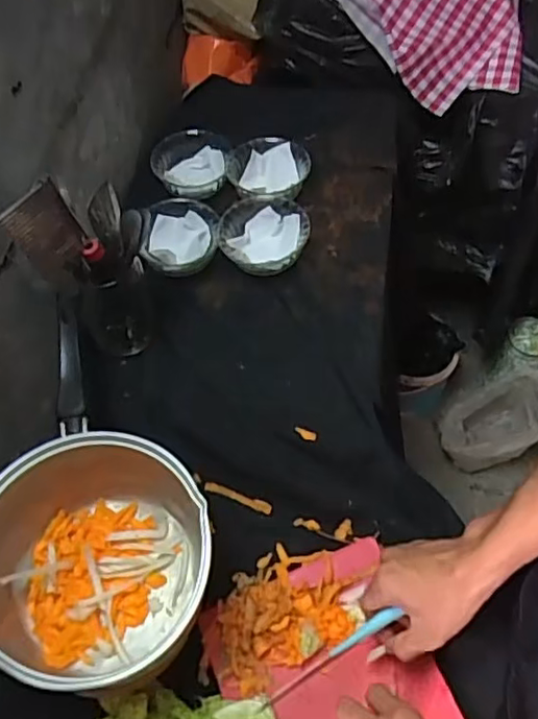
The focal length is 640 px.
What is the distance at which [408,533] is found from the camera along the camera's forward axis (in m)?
0.653

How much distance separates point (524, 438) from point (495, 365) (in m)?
0.174

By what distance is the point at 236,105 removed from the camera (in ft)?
3.210

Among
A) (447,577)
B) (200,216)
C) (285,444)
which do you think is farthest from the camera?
(200,216)

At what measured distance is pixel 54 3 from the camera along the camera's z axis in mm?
596

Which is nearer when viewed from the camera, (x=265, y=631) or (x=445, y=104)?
(x=265, y=631)

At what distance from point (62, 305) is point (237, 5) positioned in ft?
2.188

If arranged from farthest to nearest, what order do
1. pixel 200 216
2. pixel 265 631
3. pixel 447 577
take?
pixel 200 216 > pixel 265 631 > pixel 447 577

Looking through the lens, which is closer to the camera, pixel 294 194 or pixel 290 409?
pixel 290 409

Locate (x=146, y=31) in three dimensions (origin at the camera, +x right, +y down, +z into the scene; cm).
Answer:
(-17.4, -46.5, 86.2)

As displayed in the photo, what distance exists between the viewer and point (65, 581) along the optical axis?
0.590m

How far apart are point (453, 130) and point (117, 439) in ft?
2.433

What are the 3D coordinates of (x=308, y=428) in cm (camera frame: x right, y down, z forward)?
(4.1, 7.0, 68.3)

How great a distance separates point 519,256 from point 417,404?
0.376m

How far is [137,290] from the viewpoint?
0.747 m

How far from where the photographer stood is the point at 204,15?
0.992 meters

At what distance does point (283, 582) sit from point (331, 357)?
0.238 metres

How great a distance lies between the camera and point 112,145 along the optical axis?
0.766 m

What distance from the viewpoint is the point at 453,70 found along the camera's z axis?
0.945 m

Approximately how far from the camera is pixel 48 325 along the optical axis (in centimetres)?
64.2

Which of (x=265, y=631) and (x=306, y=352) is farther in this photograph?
(x=306, y=352)

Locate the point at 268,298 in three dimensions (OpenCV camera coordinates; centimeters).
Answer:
(-0.1, -7.4, 75.3)

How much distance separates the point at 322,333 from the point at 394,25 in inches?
20.07
